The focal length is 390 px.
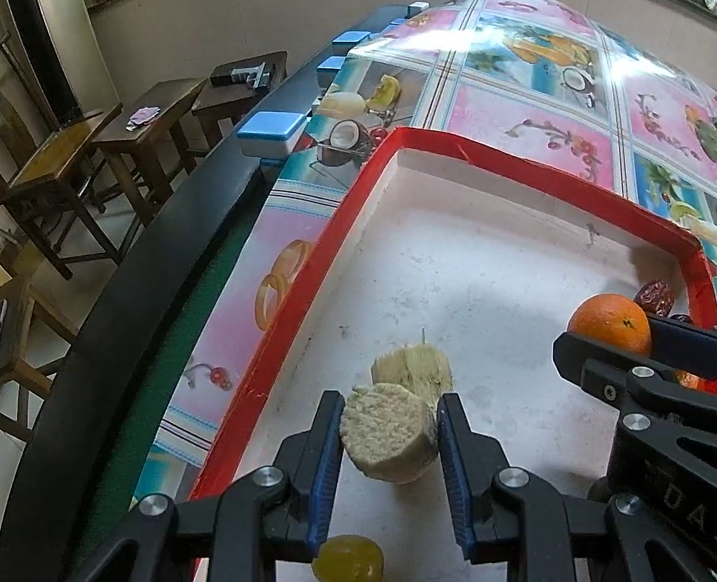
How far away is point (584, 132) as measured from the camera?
0.233 metres

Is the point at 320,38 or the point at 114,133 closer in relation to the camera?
the point at 114,133

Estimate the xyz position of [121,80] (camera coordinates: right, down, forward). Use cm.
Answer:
(-106.6, -92.9, 131.0)

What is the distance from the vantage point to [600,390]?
100 millimetres

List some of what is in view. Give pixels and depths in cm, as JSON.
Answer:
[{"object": "red-rimmed white tray", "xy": [369, 171], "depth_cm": 18.5}, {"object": "green grape", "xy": [347, 562], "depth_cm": 10.3}, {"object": "orange", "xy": [611, 322], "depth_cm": 11.8}, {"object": "pale sugarcane chunk", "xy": [388, 432], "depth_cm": 9.6}]

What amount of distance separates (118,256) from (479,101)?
1283 mm

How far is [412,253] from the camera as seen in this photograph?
189 mm

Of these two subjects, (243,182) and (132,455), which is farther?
(243,182)

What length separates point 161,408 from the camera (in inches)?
6.64

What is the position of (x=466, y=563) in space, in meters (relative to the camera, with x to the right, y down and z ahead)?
(0.038, 0.101, 0.115)

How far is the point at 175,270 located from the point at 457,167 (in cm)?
17.0

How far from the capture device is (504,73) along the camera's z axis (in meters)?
0.252

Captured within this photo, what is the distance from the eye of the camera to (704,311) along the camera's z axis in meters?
0.145

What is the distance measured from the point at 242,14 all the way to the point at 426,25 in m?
1.153

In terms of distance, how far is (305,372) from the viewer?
16.0 centimetres

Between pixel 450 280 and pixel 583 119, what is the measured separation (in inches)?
7.30

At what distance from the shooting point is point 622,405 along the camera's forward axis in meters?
0.083

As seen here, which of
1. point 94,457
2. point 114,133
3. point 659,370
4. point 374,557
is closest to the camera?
point 659,370
